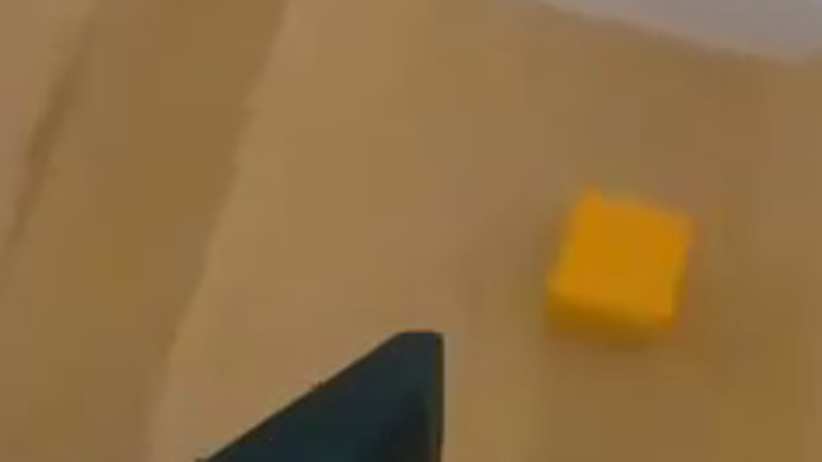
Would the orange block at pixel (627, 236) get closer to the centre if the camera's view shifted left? no
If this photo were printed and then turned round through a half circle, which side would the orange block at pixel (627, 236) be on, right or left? left
